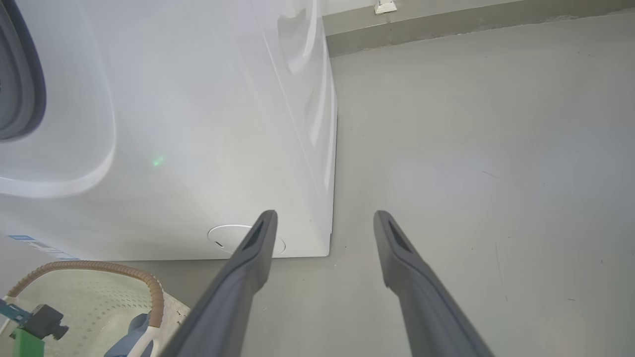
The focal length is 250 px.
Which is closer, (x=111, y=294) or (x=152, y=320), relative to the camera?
(x=152, y=320)

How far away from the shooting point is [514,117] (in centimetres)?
45.4

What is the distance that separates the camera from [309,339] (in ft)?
0.988

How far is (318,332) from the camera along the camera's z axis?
0.304m

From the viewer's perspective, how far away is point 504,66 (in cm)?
55.7

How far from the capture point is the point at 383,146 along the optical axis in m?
0.486

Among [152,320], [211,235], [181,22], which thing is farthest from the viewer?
[211,235]

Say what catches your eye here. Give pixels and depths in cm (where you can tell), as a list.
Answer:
- washer [199, 123]: 16.7 cm
- grey ring [20, 89]

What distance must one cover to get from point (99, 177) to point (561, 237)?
1.750 ft

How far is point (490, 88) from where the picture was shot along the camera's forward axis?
1.708 feet

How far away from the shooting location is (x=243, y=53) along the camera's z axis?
13.5cm

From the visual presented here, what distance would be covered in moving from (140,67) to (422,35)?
78.3cm

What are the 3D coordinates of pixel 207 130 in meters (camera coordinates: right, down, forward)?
(-0.079, -0.033, 0.171)

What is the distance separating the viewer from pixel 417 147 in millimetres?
463

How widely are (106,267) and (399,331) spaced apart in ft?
1.162

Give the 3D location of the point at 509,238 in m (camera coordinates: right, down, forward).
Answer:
(0.253, 0.080, 0.316)

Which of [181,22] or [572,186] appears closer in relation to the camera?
[181,22]

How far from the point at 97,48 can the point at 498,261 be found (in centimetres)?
43.1
